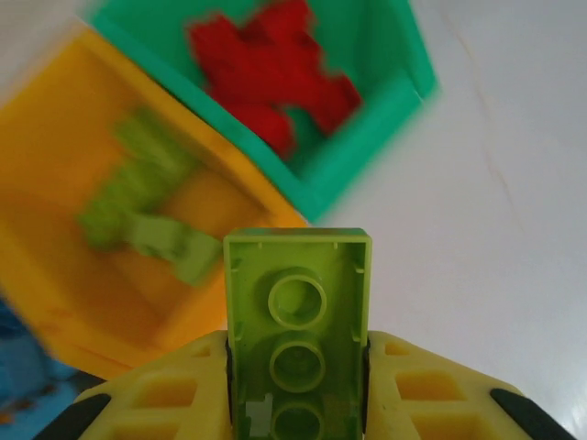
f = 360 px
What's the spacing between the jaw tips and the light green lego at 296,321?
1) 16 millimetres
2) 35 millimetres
1
